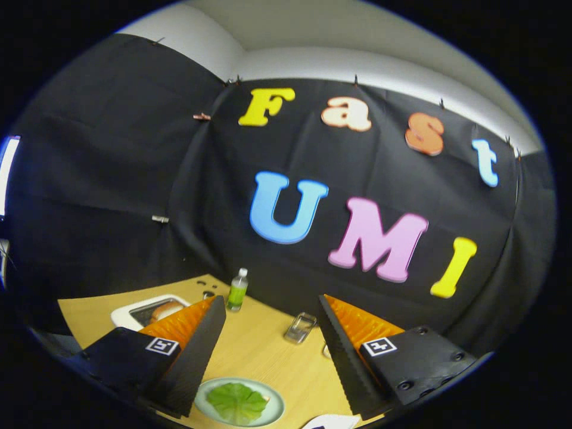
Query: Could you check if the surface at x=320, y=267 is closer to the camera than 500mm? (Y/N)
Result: N
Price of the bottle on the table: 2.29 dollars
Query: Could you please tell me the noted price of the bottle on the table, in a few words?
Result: 2.29 dollars
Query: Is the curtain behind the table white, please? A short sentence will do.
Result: No, the curtain behind the table is black.
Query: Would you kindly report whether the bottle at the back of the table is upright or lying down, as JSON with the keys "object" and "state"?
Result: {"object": "bottle", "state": "upright"}
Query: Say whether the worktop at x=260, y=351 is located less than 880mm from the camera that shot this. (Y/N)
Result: Y
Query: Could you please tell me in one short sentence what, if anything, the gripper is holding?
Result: The gripper isn't holding anything.
